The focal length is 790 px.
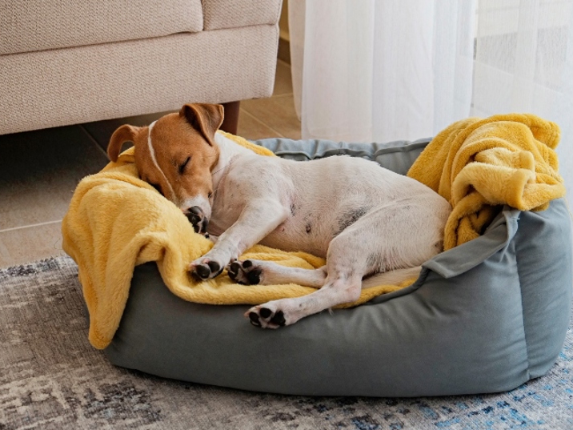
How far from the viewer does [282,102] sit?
4.73 meters

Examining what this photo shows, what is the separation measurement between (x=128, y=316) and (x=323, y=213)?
27.3 inches

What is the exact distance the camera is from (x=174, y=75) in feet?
11.3

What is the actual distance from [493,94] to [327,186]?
3.19ft

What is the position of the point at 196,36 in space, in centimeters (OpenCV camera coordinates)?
(-39, -77, 345)

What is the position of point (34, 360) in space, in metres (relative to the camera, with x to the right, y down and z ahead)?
(-0.70, 0.40, 2.20)

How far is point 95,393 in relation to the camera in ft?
6.71

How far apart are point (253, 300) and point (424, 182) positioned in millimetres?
906

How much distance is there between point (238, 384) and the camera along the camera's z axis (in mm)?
2005

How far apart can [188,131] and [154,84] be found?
3.18 ft

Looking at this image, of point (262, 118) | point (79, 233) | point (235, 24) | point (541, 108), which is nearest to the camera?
point (79, 233)

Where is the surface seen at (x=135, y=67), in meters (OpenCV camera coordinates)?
(-0.63, -0.62, 3.35)

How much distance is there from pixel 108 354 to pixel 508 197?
1.15 m

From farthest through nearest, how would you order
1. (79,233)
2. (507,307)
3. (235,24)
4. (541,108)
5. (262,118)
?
(262,118), (235,24), (541,108), (79,233), (507,307)

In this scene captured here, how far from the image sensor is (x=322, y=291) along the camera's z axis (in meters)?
2.07

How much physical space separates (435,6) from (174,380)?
6.56ft

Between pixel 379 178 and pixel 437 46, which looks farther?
pixel 437 46

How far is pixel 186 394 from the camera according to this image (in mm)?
2039

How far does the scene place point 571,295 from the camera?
226 centimetres

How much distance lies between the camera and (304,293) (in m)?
2.12

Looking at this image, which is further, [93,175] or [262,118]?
[262,118]

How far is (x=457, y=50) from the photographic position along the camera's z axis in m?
3.21

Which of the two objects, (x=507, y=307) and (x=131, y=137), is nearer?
(x=507, y=307)
